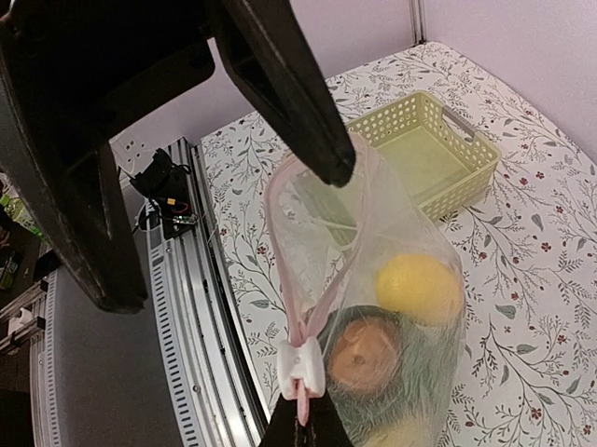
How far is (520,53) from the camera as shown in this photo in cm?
48.9

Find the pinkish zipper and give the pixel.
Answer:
[287, 279]

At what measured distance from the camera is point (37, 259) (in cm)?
72.7

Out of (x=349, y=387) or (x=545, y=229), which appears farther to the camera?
(x=545, y=229)

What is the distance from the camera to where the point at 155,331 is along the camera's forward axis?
0.496 m

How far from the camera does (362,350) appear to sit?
0.608 feet

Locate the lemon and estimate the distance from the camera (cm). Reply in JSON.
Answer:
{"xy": [420, 289], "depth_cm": 23.8}

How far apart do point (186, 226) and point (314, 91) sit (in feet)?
1.930

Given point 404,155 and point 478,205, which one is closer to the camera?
point 478,205

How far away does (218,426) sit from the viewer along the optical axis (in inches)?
14.98

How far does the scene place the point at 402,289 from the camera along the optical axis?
0.766 ft

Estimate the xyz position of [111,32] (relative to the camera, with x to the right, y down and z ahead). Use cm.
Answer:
(-5.6, -5.6, 7.1)

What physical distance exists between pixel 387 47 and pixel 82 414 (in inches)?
45.00

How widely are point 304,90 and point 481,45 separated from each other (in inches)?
31.14

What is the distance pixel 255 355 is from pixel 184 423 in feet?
0.533

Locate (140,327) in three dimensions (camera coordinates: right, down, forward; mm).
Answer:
(-291, 193, 508)

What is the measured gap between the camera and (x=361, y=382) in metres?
0.177

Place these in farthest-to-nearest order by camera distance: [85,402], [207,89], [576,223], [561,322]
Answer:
[207,89] > [85,402] > [576,223] > [561,322]

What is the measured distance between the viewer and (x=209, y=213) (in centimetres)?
60.5
